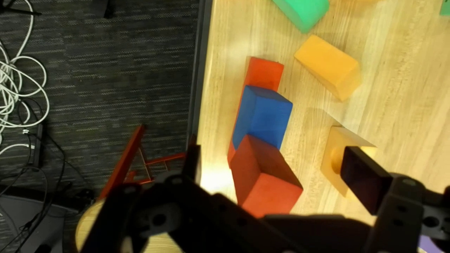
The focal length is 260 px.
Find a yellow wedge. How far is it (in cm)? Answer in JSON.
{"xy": [329, 65], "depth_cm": 31.4}
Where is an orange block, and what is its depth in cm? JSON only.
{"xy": [272, 193], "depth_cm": 18.7}
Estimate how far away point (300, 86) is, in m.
0.36
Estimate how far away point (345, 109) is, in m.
0.38
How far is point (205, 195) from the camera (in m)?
0.10
